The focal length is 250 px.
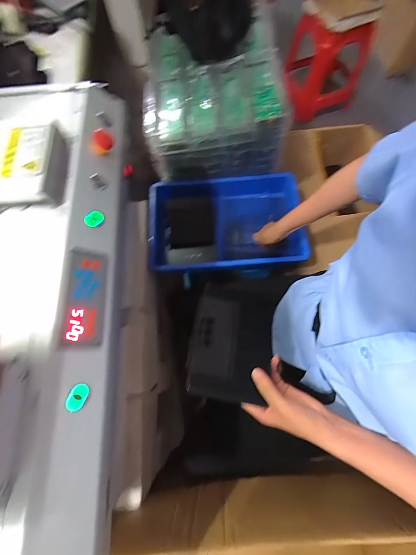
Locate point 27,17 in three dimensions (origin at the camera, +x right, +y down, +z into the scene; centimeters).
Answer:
(-43.4, -62.6, 61.3)

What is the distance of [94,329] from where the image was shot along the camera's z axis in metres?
0.292

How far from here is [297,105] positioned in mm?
1366

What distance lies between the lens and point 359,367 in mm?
275

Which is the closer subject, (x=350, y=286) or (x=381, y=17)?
(x=350, y=286)

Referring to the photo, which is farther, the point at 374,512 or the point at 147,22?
the point at 147,22

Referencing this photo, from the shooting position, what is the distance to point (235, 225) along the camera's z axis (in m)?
0.808

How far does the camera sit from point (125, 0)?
60.2 cm

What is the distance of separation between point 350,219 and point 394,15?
3.197ft

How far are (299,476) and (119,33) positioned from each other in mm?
1208

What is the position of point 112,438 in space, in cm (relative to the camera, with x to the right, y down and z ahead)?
(-11.6, 19.4, 30.7)

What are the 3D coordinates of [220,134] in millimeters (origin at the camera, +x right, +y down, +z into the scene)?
(30, -343, 611)

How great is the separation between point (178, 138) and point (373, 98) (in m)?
1.322

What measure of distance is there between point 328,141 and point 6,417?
3.911 ft

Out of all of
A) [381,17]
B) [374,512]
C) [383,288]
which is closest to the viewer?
[383,288]

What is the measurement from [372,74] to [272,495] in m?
1.729

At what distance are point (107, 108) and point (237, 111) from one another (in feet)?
1.131

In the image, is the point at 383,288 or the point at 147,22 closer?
the point at 383,288

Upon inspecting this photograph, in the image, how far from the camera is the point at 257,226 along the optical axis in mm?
770

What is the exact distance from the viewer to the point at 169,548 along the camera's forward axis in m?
0.377

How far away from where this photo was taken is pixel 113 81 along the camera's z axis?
2.869ft

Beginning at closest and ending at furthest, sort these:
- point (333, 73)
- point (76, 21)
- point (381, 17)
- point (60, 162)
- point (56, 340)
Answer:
point (56, 340), point (60, 162), point (76, 21), point (381, 17), point (333, 73)

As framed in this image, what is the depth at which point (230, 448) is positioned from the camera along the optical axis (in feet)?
1.896
